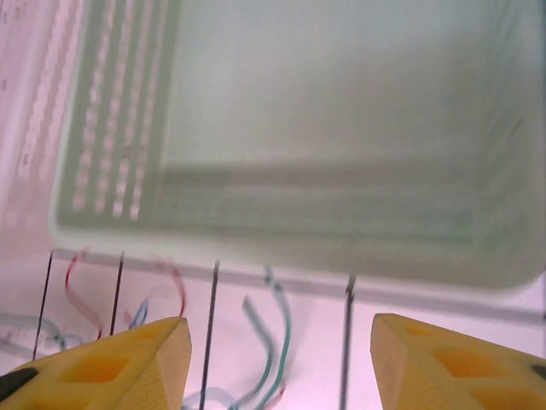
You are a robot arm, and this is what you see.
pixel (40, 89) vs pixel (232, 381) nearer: pixel (232, 381)
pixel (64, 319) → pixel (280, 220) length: 23.6 cm
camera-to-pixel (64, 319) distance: 31.3 cm
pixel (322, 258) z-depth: 13.5 cm
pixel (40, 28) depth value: 40.1 cm
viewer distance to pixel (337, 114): 22.6 cm
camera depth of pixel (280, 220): 23.3 cm
